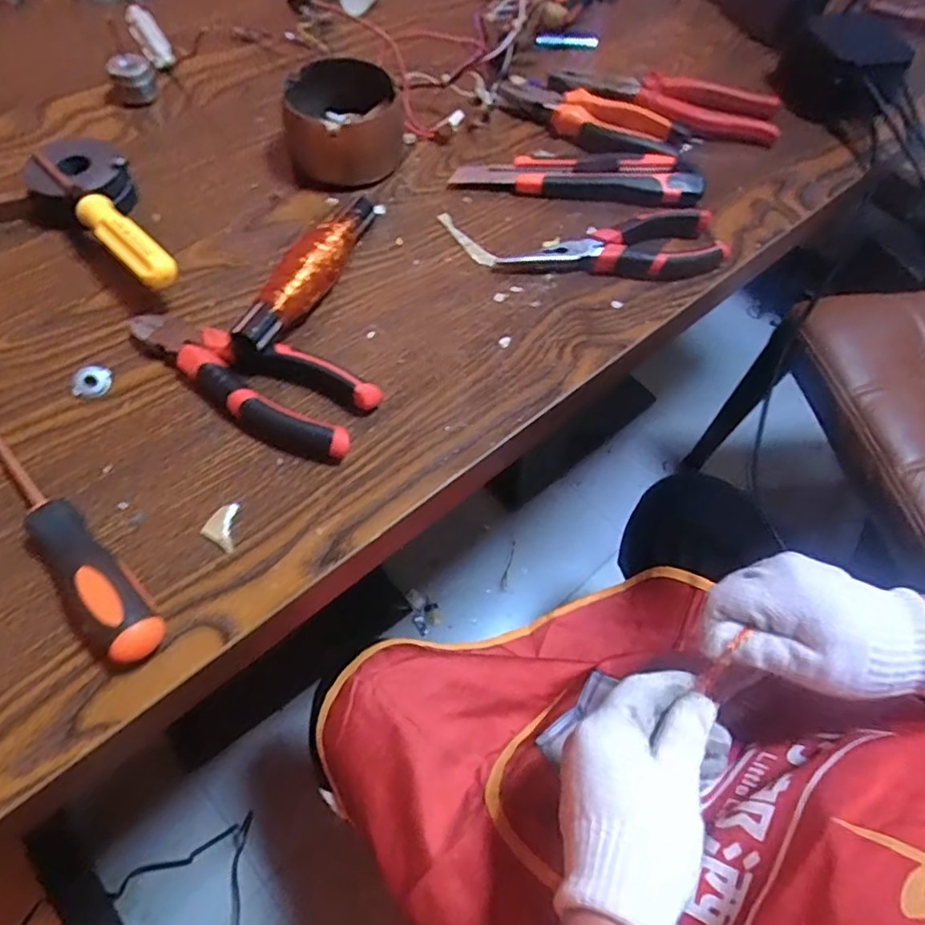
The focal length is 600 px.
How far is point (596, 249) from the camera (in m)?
0.412
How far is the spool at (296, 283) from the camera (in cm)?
39.0
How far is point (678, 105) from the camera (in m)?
0.498
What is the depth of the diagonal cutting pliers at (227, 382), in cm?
35.2
